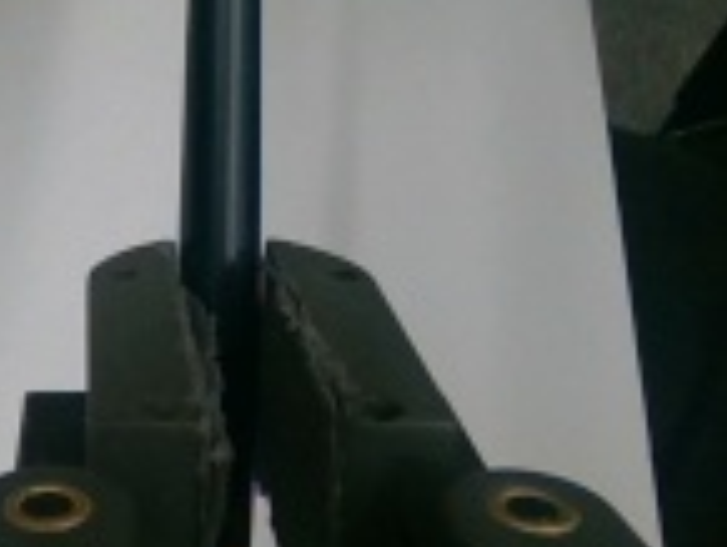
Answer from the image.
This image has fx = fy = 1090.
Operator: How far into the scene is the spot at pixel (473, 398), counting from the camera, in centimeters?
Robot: 25.5
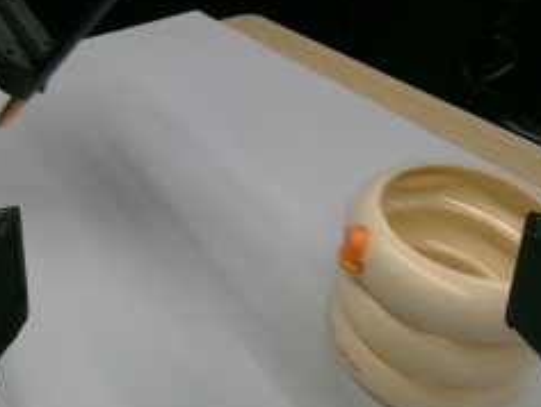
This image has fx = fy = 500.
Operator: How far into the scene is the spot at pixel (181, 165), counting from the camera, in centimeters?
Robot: 41.3
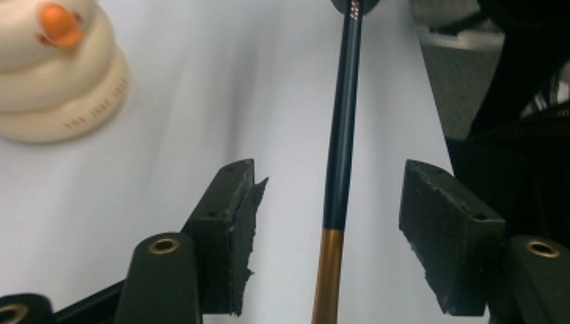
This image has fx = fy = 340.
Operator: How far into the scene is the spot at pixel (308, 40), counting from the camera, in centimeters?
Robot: 32.3
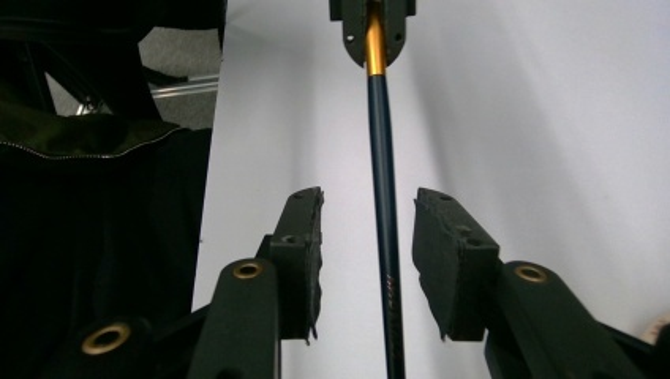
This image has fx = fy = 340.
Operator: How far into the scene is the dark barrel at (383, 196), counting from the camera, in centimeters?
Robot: 11.4
